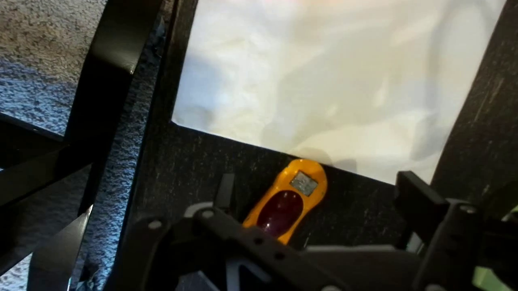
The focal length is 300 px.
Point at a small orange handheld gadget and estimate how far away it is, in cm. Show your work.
Pixel: (296, 193)
Opposite edges: (270, 187), (306, 213)
Span in the image = sqrt((306 - 270)^2 + (213 - 187)^2) = 44 px
Physical span: about 2.7 cm
Distance = focal length * physical span / span in the image = 300 * 2.7 / 44 = 18.4 cm
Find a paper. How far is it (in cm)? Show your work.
Pixel: (328, 81)
Opposite edges: (191, 32), (465, 96)
Span in the image = sqrt((465 - 191)^2 + (96 - 32)^2) = 281 px
Physical span: about 16.6 cm
Distance = focal length * physical span / span in the image = 300 * 16.6 / 281 = 17.7 cm
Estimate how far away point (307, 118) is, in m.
0.179
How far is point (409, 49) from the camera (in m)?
0.172
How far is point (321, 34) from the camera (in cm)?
16.9
